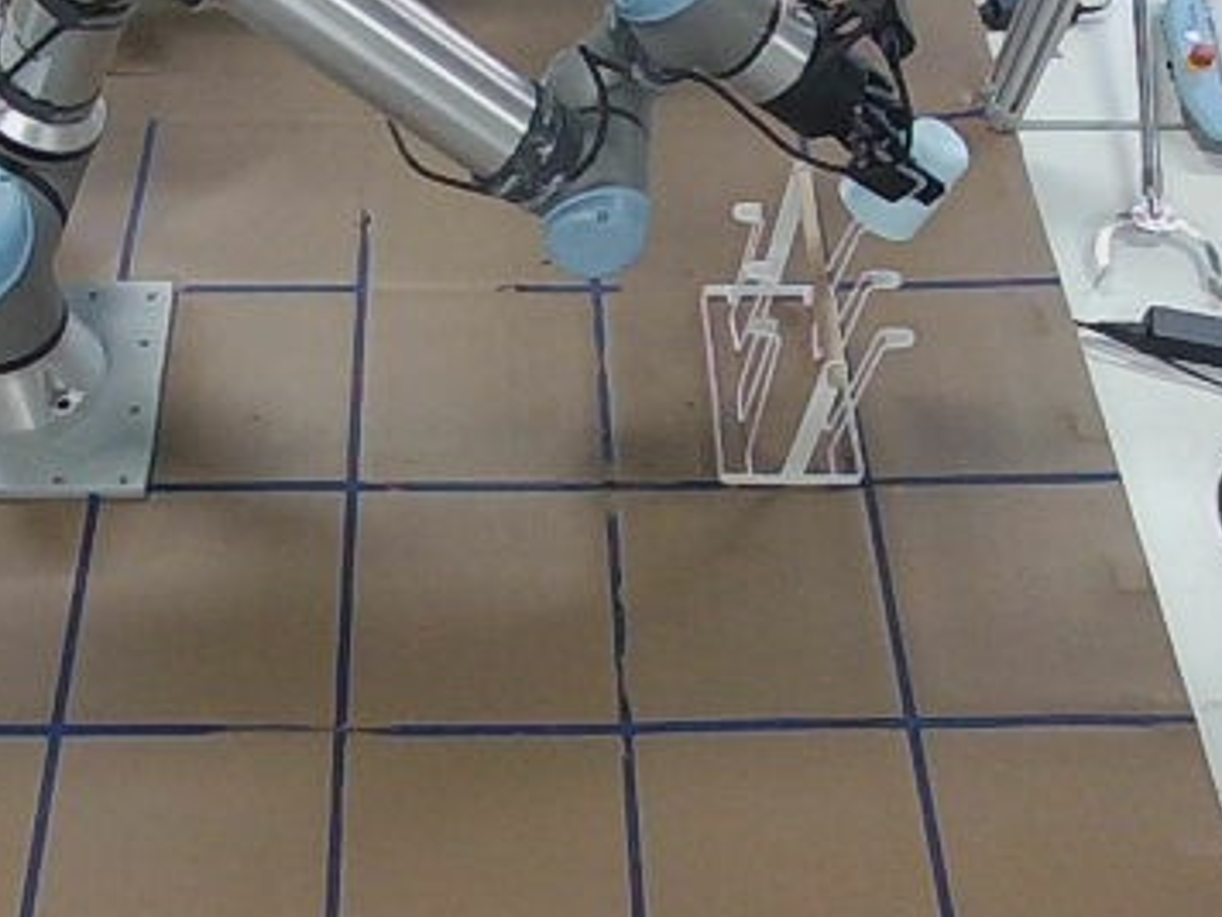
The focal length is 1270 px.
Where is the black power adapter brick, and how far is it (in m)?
(1196, 334), 1.326 m
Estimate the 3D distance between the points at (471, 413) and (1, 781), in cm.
53.3
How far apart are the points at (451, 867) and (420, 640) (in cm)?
19.9
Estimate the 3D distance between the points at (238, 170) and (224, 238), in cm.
9.7
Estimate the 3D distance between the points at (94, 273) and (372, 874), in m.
0.691
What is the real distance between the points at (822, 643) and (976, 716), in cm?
13.7
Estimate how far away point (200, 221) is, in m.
1.345
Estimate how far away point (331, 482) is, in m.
1.183
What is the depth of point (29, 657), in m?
1.095
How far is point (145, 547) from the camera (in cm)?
115.1
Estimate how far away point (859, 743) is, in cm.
105.1
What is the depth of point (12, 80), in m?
1.038
